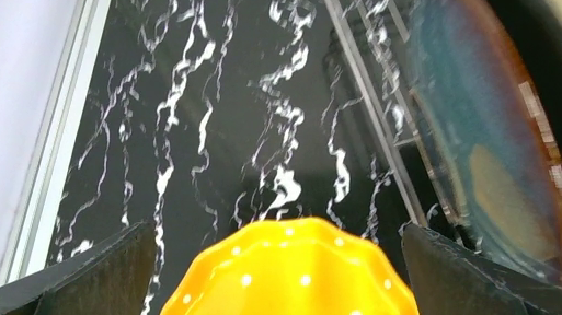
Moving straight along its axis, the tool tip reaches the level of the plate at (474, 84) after 83 mm.
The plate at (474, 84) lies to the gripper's right.
